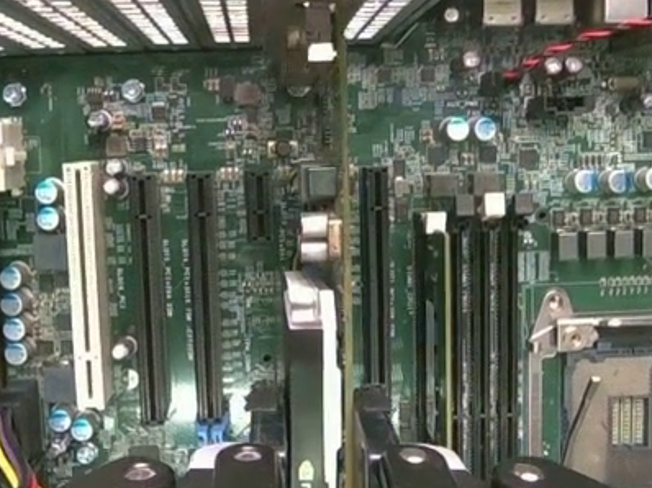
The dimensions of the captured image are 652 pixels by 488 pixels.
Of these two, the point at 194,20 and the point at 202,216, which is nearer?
the point at 194,20

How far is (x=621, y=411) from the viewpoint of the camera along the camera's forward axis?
25.6 centimetres

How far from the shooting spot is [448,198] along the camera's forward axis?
23.8cm

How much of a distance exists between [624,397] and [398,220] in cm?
11.0

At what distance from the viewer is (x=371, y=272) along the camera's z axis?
23.7 cm

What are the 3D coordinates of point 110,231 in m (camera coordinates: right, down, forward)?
(-0.077, -0.004, 0.227)

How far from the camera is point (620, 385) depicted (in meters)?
0.254

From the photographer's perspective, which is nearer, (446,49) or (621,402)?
(446,49)

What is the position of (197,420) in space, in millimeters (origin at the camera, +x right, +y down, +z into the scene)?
(-47, 64, 238)

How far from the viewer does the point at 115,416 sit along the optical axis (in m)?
0.237

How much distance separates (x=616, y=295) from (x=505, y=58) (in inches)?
3.86

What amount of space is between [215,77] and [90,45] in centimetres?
4.5

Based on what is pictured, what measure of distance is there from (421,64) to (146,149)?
0.339 ft

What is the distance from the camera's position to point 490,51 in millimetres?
233

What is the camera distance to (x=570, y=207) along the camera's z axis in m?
0.244

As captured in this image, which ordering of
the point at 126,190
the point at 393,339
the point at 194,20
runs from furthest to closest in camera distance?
the point at 393,339
the point at 126,190
the point at 194,20

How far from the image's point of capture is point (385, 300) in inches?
9.42
